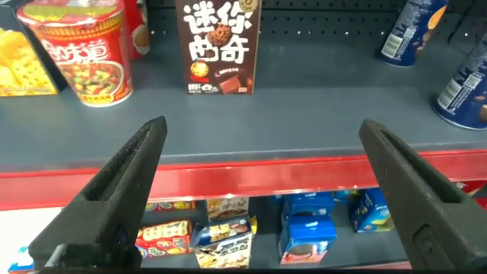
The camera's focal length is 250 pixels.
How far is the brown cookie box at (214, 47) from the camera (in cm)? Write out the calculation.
Real size ≈ 8.4 cm
Edges: (182, 47), (256, 47)
Size in pixels = 256 - 182 = 74 px
Depth = focal length · real size / size in pixels = 250 · 8.4 / 74 = 28.4 cm
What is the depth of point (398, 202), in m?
0.093
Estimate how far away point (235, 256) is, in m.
0.481
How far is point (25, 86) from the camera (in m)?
0.295
